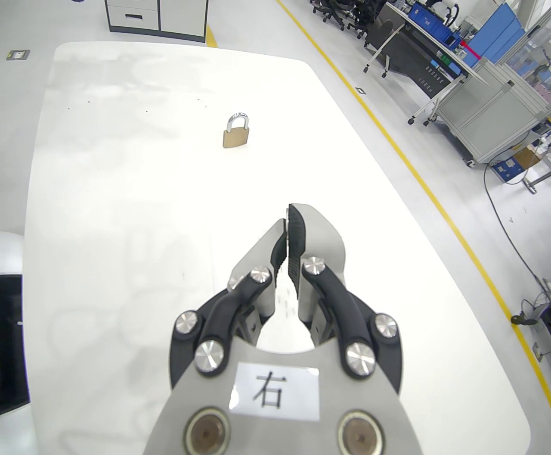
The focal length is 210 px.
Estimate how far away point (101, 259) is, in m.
0.221
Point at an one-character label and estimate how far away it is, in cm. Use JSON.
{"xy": [264, 391], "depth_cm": 4.9}
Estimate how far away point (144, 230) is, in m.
0.250
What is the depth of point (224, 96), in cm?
41.5
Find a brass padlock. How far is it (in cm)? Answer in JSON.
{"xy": [236, 136], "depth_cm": 33.9}
